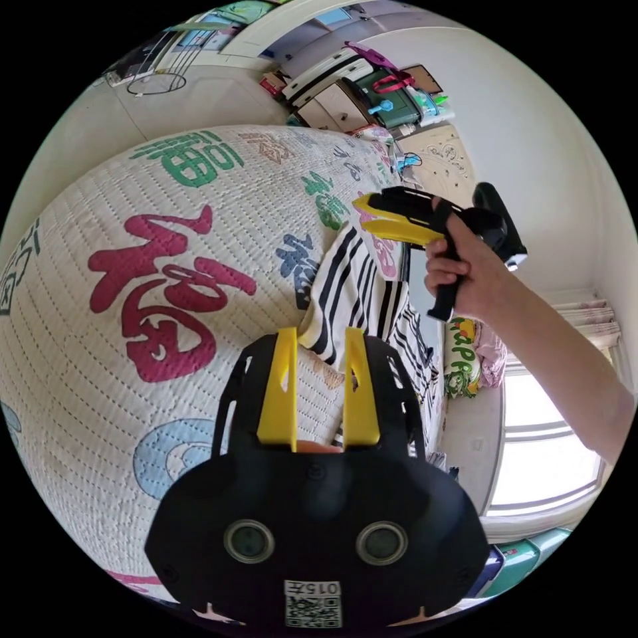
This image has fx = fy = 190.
I'm trying to figure out if point (203,296) or point (375,390) is closer to the camera. Which?
A. point (375,390)
B. point (203,296)
-> A.
From this vantage point, how far off is point (428,375)?
A. 23.1 centimeters
B. 46.8 centimeters
C. 94.7 centimeters
-> B.
Give me the range from the camera to point (222,329).
A. 46.2 centimeters
B. 22.5 centimeters
C. 10.9 centimeters
-> C.
Tell me how far into the scene point (253,272) sits, measured from the camera.
A. 12.9 centimeters
B. 18.2 centimeters
-> A.
Give me the range from the camera to point (371,317).
A. 43.6 centimeters
B. 24.9 centimeters
-> B.
